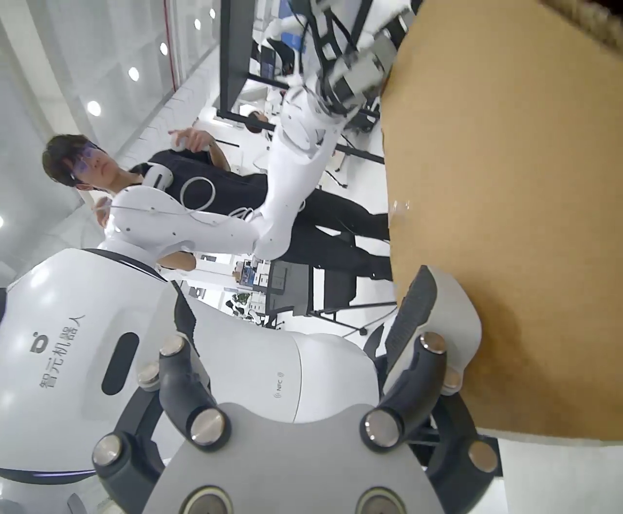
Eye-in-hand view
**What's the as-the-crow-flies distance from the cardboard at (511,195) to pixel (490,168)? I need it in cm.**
~1.8 cm

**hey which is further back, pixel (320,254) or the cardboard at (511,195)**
Pixel (320,254)

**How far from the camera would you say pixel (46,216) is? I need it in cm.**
~299.0 cm

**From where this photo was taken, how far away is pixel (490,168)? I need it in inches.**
~3.9 in

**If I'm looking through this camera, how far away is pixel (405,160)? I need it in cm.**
~17.3 cm

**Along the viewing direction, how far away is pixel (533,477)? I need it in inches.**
~6.9 in

